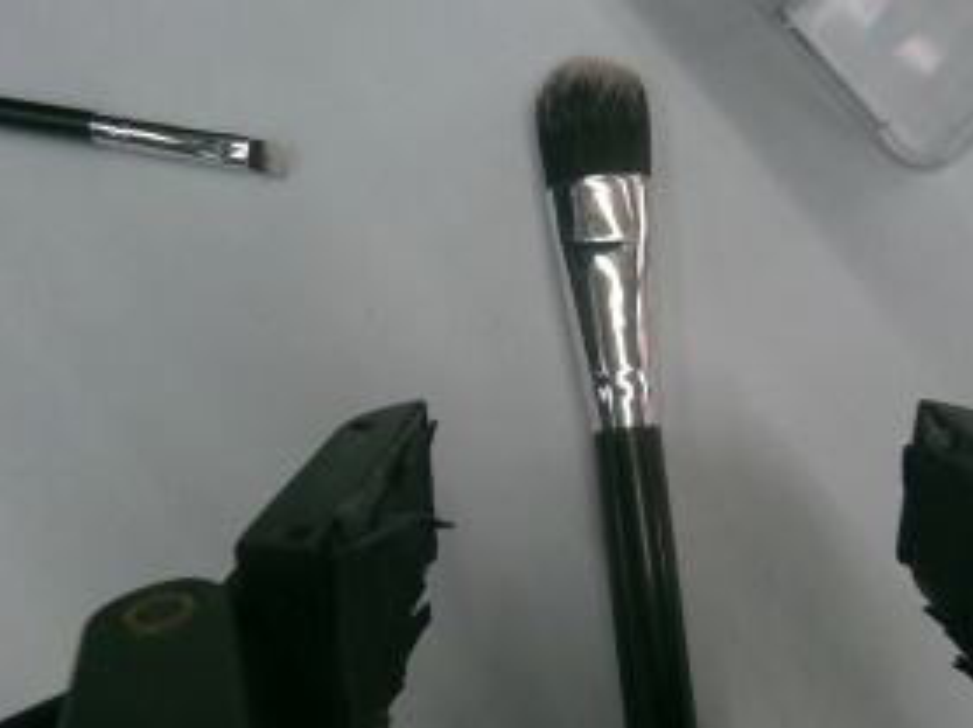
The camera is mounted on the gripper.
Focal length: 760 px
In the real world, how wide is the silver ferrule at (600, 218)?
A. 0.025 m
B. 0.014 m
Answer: B. 0.014 m
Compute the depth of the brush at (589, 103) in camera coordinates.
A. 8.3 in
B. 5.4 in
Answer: B. 5.4 in
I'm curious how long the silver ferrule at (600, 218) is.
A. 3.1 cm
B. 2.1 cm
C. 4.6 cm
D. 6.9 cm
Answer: C. 4.6 cm
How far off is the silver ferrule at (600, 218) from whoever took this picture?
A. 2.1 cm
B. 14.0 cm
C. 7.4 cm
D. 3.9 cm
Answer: B. 14.0 cm
